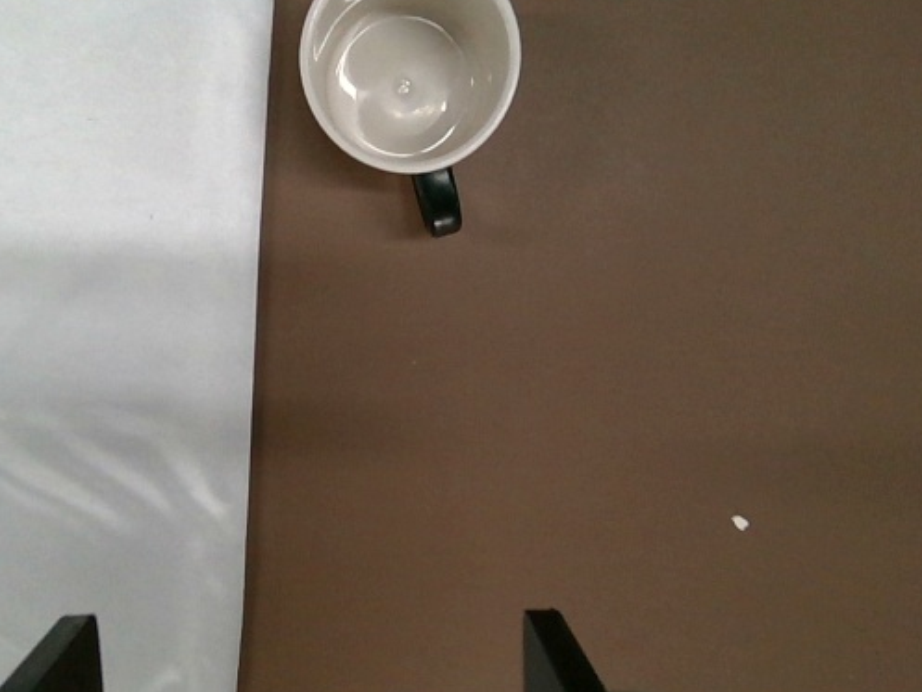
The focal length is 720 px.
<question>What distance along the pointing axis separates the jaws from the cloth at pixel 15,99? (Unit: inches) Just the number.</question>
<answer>9.9</answer>
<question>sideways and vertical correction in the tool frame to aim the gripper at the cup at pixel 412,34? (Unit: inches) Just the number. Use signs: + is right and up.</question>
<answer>(1.6, 8.2)</answer>
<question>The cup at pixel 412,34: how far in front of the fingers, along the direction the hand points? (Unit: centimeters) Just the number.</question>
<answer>24.3</answer>
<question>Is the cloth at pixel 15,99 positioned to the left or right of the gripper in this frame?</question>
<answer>left</answer>
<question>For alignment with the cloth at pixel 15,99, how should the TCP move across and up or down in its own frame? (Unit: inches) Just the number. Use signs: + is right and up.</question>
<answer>(-7.0, 6.9)</answer>
